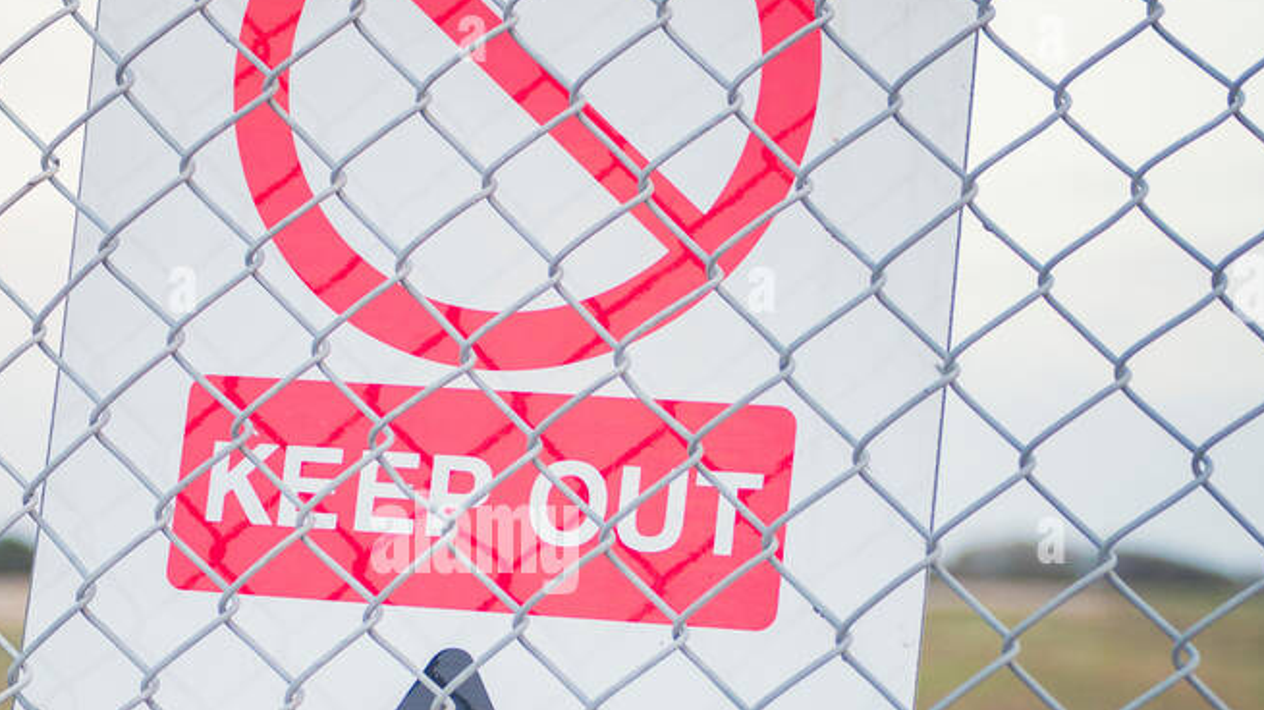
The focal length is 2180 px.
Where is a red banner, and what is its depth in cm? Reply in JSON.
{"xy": [485, 502], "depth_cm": 102.3}
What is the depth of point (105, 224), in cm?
108.1
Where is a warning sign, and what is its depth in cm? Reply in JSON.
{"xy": [467, 699], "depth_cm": 102.9}
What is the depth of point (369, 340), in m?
1.048
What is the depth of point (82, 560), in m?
1.077
